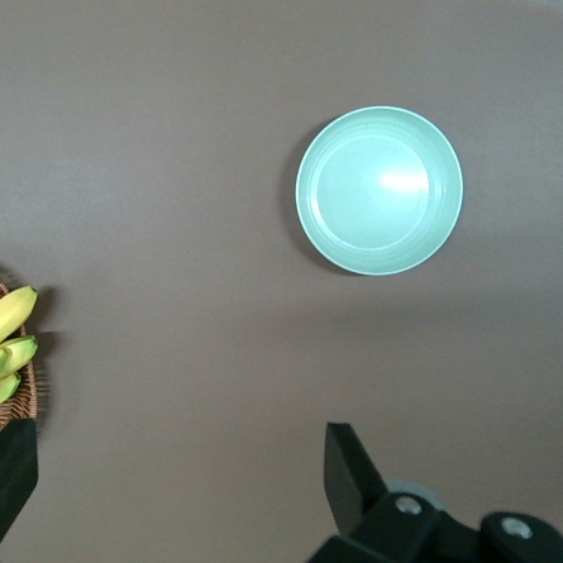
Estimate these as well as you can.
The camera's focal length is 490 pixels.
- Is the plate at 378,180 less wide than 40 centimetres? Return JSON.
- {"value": true}
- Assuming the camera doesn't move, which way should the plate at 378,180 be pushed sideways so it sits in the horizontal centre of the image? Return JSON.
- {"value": "left"}
